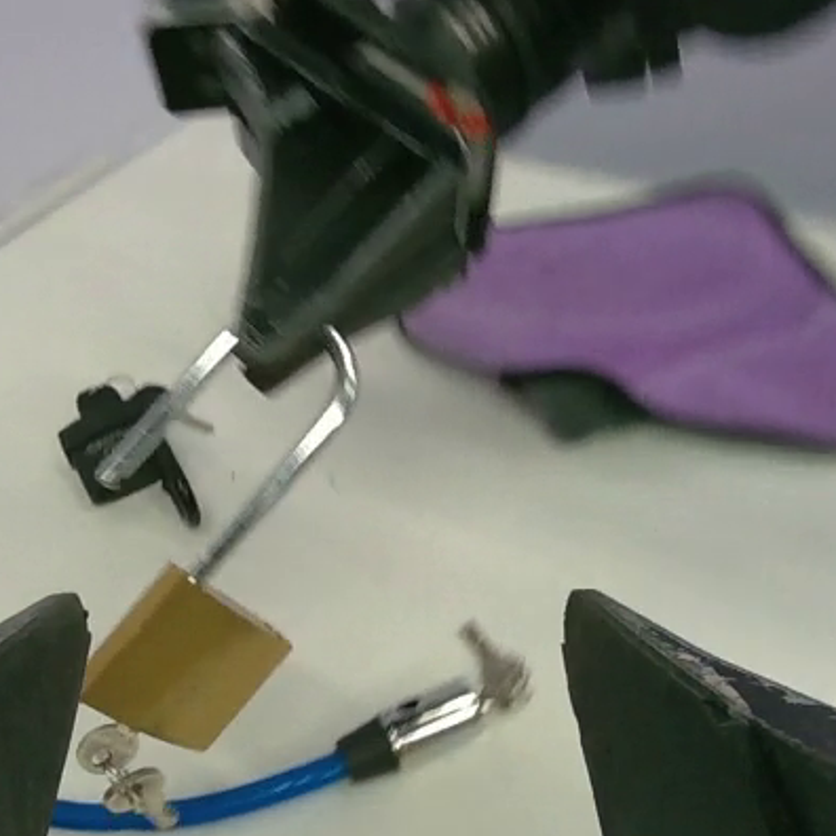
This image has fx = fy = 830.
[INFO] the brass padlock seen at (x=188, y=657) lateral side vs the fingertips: Left.
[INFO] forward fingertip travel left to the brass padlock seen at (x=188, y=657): 0.037 m.
